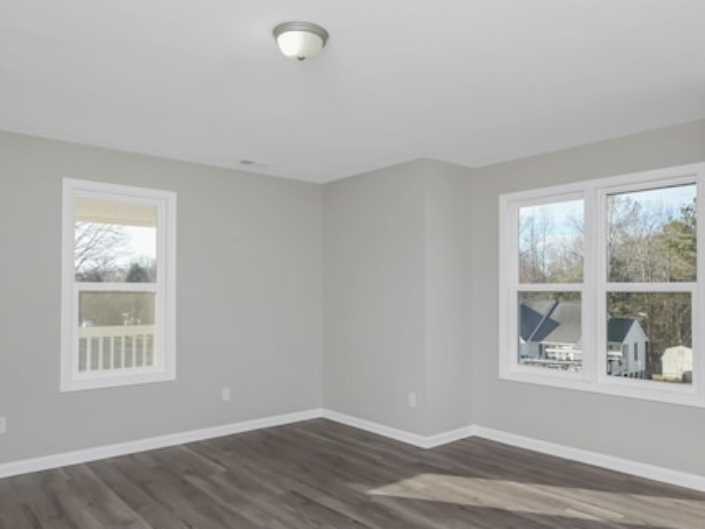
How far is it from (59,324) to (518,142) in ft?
12.6

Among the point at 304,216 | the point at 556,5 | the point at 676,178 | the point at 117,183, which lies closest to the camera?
the point at 556,5

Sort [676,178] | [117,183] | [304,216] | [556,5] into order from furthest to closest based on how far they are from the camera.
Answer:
1. [304,216]
2. [117,183]
3. [676,178]
4. [556,5]

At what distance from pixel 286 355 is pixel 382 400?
114cm

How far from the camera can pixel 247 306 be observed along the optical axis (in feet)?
17.9

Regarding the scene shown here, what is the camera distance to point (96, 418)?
4.51 metres

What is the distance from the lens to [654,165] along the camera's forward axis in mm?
3952

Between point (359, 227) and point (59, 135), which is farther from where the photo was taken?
point (359, 227)

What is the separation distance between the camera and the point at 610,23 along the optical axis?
8.13ft

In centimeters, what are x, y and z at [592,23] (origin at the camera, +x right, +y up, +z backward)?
(107, 107, -248)

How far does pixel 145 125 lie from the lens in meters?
4.07

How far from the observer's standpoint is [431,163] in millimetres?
4912

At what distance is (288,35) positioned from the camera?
2.55 metres

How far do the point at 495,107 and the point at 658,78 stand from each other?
932 mm

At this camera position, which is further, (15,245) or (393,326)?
(393,326)

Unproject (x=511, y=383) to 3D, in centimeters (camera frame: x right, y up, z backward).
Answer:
(142, -106, -481)

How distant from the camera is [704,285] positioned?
3.67 meters

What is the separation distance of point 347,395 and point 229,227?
2041 millimetres

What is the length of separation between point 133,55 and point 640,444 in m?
4.11

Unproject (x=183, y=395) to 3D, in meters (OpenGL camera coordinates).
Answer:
(-1.51, -1.18, -4.98)

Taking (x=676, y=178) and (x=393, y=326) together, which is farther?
(x=393, y=326)

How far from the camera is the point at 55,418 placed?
4328 millimetres

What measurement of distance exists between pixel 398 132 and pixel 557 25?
1732 millimetres
